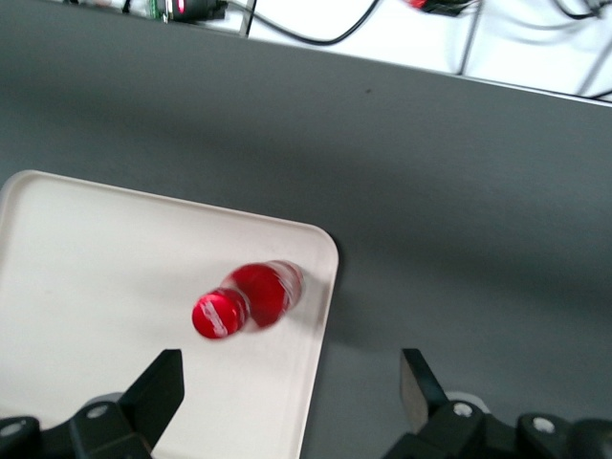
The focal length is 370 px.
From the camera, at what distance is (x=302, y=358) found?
390 mm

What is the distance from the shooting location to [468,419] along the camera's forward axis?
3.52 inches

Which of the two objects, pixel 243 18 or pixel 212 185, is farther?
pixel 243 18

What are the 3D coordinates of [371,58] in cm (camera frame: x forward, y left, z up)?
(44.6, -7.4, 20.8)

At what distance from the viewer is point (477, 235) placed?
38.5cm

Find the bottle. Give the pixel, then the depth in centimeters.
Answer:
[250,298], 25.7 centimeters

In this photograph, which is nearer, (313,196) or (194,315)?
(194,315)

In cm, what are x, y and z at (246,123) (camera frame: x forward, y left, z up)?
(41.6, 7.2, 12.0)

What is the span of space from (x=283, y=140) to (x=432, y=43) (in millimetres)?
220

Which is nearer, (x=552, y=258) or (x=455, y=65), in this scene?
(x=552, y=258)

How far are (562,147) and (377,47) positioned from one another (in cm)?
23.8

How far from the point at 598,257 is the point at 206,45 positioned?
486mm

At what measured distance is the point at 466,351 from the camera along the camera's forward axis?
377 millimetres

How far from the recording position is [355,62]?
41.2cm

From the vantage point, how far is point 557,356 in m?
0.369

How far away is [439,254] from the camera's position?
387mm

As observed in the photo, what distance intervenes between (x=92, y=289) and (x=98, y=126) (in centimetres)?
19.0

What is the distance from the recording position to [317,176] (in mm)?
404

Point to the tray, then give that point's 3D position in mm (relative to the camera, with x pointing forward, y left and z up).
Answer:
(87, 258), at (418, 254, -33)
